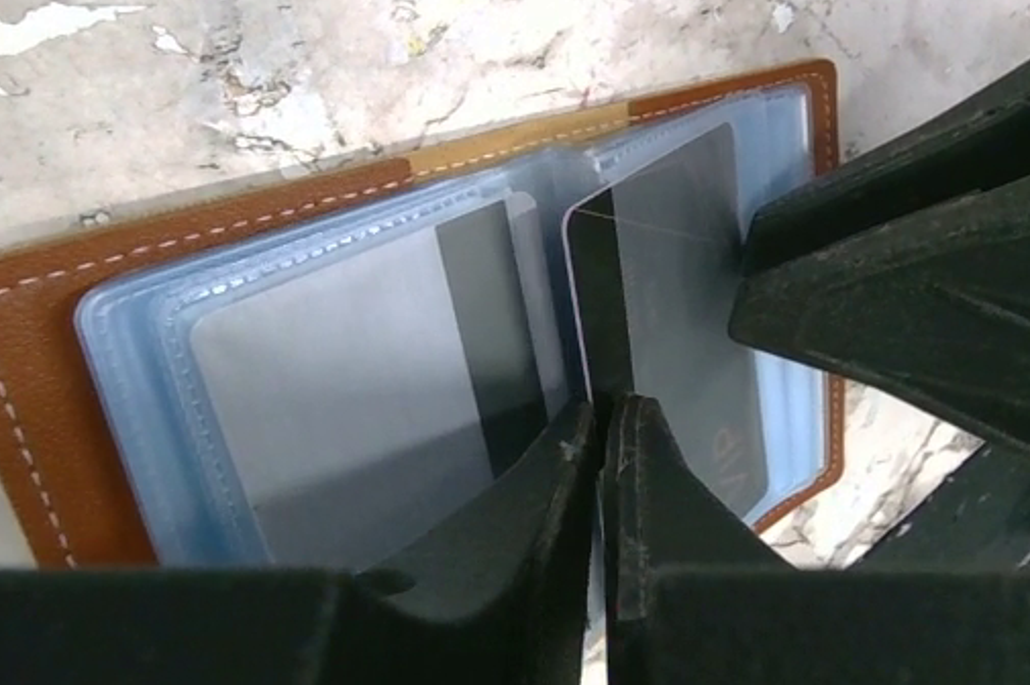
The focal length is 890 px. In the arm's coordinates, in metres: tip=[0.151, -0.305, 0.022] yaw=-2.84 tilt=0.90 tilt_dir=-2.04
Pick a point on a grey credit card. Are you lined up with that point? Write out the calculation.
Grey credit card: at (655, 231)
Spot straight below the gripper: (554, 391)
Gap right in the picture ≈ 0.015 m
Gap up in the picture ≈ 0.029 m
Picture right, in the arm's axes = (cos(yaw), sin(yaw)) = (cos(-2.84), sin(-2.84)) = (-0.955, -0.297)
Picture up, in the arm's axes = (-sin(yaw), cos(yaw)) = (0.297, -0.955)
Move = gap right × picture right + gap up × picture up = 0.015 × (-0.955, -0.297) + 0.029 × (0.297, -0.955) = (-0.006, -0.032) m
Goal = tip + move = (0.151, -0.305) + (-0.006, -0.032) = (0.145, -0.337) m
Distance to move = √((-0.006)² + (-0.032)²) = 0.033 m
Lined up (within 0.02 m)? 0.033 ≥ 0.02, so no
